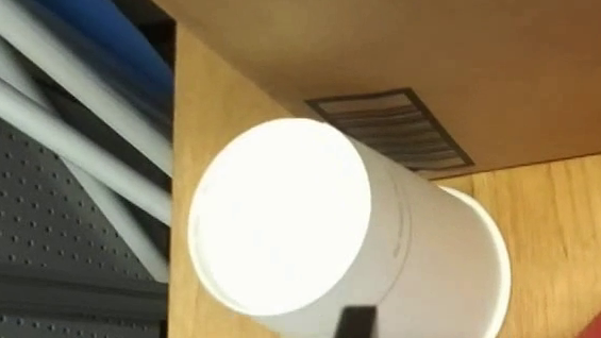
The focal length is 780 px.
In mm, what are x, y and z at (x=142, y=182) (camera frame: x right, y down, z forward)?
(-177, 17, 945)

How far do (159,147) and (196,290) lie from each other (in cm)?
53.3

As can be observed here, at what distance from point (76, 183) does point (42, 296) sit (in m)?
0.26

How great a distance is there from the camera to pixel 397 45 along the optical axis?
222 mm

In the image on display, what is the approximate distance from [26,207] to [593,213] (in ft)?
2.88

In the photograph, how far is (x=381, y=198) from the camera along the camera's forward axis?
223 millimetres

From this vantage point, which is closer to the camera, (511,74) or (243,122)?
(511,74)

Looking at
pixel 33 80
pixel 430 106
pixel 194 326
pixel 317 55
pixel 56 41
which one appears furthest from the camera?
pixel 33 80

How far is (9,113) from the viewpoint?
87.0 cm

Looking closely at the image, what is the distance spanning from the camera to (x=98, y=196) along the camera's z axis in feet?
3.69

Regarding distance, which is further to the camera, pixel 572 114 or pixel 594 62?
pixel 572 114

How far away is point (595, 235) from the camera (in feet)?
0.94

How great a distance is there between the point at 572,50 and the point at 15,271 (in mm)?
748

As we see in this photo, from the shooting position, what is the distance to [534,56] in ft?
0.73

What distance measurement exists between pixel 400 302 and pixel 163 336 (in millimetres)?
1063

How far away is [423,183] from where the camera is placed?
0.894 ft

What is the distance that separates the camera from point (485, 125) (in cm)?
27.3

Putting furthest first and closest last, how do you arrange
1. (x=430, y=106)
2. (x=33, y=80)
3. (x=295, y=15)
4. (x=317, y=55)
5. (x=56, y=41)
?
(x=33, y=80) → (x=56, y=41) → (x=430, y=106) → (x=317, y=55) → (x=295, y=15)

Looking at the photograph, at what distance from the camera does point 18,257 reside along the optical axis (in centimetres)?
102.4

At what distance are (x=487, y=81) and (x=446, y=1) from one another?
0.05 m

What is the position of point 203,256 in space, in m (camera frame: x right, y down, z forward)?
(-0.028, 0.026, 0.237)

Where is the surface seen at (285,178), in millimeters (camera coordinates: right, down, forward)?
(-4, 3, 231)

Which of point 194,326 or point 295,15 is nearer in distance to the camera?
point 295,15
